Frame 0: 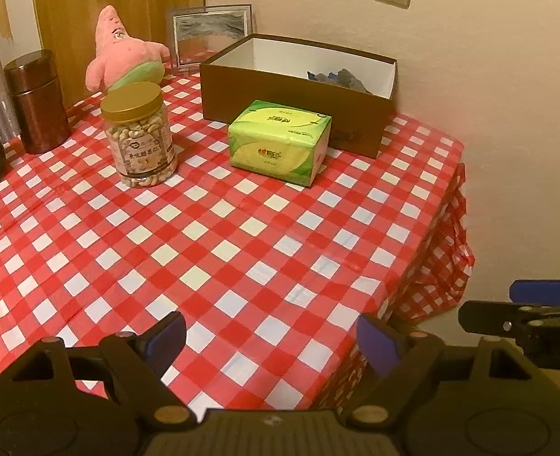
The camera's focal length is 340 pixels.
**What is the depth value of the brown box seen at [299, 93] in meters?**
0.533 m

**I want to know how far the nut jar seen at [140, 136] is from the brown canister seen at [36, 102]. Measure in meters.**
0.291 m

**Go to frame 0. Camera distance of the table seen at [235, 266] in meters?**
0.404 m

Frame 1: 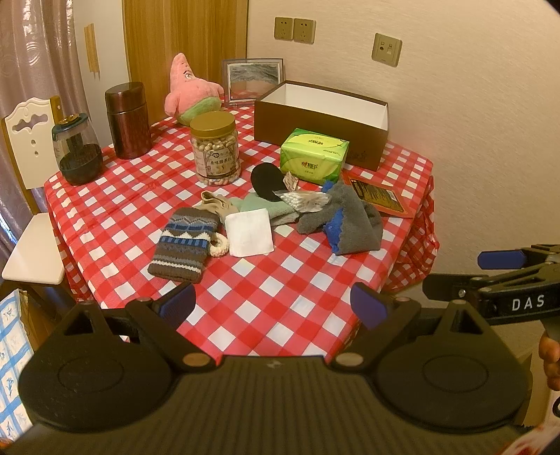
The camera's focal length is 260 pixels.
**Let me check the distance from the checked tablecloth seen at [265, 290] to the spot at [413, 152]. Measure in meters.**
0.654 m

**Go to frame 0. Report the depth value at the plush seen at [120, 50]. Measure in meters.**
0.608 m

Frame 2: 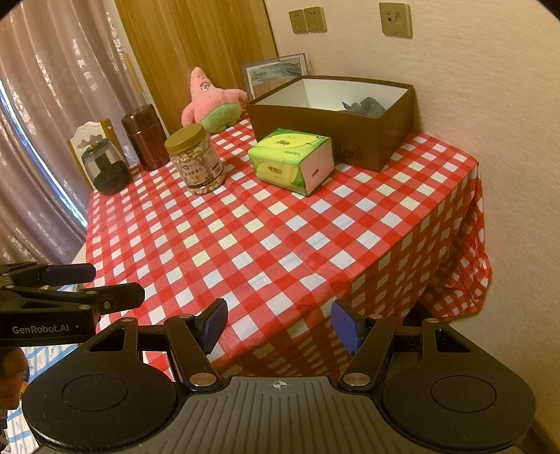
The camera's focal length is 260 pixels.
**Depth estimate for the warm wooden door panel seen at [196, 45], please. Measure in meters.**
0.678 m

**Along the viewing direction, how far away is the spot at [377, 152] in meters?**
0.445 m

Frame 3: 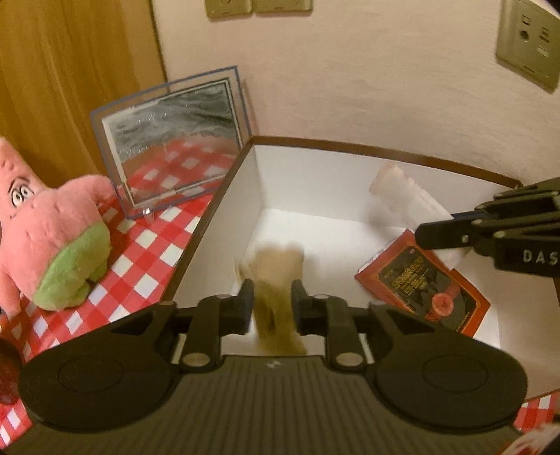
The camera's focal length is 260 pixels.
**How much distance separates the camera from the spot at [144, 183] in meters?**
0.349 m

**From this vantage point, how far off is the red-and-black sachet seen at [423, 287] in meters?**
0.261 m

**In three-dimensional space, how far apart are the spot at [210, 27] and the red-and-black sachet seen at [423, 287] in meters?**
0.465 m

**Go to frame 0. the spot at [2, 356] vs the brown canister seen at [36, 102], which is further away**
the brown canister seen at [36, 102]

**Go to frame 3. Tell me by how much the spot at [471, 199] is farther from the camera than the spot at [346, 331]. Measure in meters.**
0.177 m

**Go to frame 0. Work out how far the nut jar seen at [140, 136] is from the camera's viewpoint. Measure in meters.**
0.433 m

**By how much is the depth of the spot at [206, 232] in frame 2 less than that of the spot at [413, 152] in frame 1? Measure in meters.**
0.243 m

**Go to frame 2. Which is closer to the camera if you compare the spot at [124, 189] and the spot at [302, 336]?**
the spot at [302, 336]

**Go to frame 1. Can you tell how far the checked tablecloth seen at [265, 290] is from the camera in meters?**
0.380 m

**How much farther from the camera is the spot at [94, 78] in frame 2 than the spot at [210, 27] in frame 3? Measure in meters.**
0.729 m

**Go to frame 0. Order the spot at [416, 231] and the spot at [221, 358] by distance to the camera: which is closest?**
the spot at [221, 358]

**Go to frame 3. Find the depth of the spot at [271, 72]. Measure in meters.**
0.326 m

